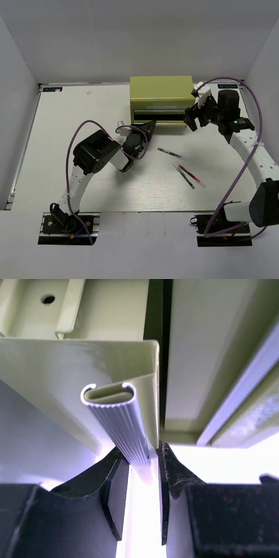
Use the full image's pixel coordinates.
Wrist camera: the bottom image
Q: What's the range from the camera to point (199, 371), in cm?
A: 14.6 cm.
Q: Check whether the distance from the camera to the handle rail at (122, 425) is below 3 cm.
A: No.
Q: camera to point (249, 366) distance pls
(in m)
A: 0.118 m.
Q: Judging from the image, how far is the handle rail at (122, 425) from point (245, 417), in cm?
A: 14.3 cm.
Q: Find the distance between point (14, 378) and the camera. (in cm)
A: 10.8 cm.
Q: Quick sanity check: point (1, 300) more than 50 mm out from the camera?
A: Yes.
